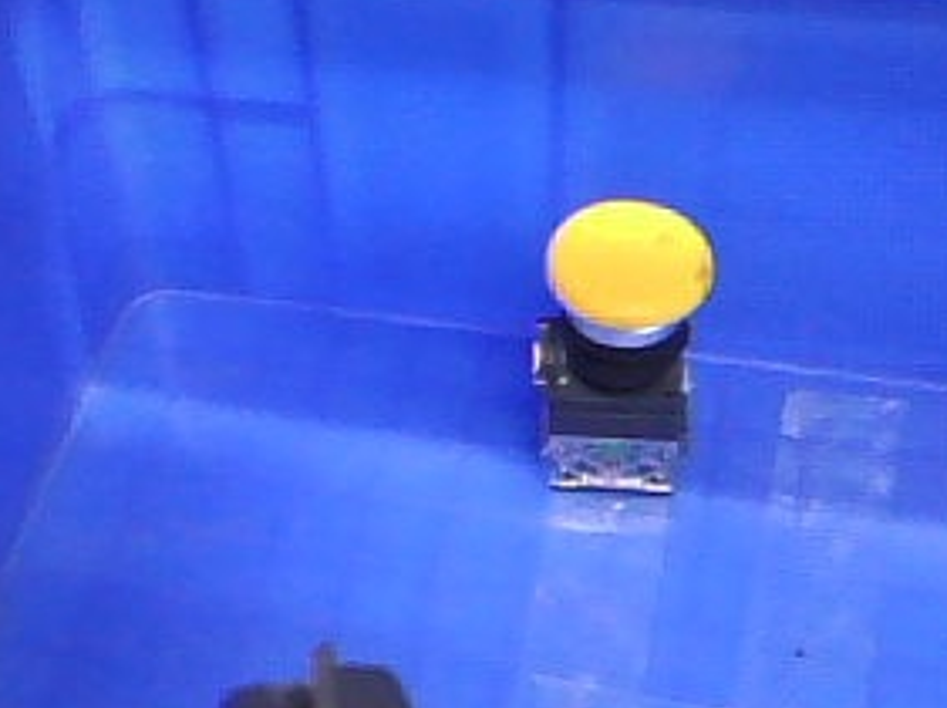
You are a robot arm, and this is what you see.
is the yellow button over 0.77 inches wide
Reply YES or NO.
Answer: YES
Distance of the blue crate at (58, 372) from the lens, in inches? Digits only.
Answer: 17.4
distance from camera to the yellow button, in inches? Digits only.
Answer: 14.6
